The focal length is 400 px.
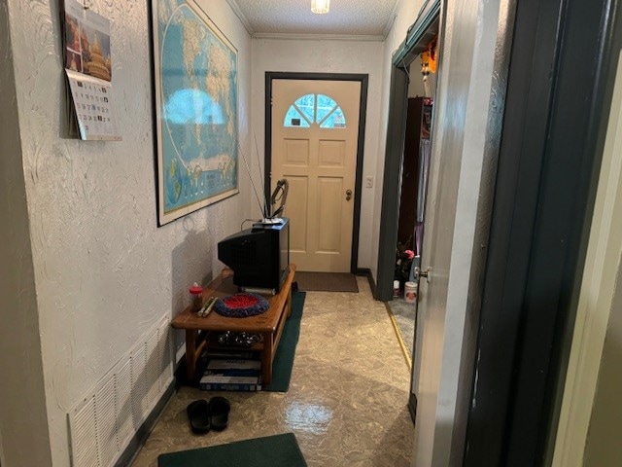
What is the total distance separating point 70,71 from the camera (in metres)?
1.16

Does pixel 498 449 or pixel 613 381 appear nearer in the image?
pixel 613 381

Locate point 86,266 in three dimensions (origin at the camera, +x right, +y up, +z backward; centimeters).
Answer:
(-73, -11, -129)

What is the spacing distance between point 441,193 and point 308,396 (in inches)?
55.3

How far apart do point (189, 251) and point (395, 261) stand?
1864 mm

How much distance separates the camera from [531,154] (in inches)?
23.7

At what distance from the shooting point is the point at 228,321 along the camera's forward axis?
2.06 m

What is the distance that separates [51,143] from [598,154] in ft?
4.13

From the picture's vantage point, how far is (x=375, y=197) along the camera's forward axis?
3953 mm

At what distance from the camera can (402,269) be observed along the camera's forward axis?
3707 mm

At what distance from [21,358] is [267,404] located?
3.96 feet

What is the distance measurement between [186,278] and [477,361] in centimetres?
185

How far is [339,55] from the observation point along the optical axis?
389cm

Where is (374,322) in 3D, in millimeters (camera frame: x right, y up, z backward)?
(491, -686, -3062)

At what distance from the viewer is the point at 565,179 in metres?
0.58

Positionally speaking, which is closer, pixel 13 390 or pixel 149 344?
pixel 13 390

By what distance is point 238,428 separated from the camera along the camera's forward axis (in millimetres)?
1842

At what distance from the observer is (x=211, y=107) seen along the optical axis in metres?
2.56

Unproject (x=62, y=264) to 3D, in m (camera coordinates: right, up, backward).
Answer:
(-0.73, -0.09, -1.17)

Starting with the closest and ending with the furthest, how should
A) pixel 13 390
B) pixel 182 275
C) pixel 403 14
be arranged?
pixel 13 390 → pixel 182 275 → pixel 403 14

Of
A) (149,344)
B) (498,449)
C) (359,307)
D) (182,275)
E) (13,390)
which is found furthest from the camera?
(359,307)

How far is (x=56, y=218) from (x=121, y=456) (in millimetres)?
1004

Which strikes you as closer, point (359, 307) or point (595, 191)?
point (595, 191)
